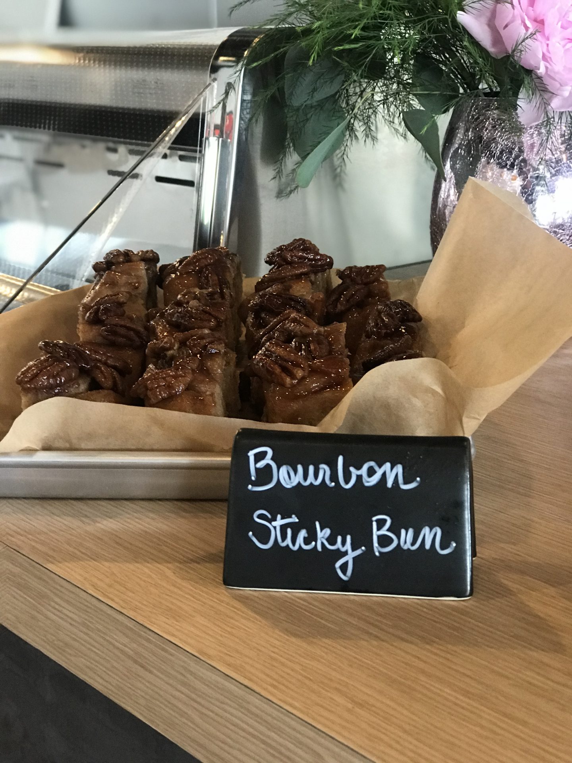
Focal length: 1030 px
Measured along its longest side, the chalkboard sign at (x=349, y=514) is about 121 millimetres.
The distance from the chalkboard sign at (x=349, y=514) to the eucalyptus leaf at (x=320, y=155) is 380 millimetres.
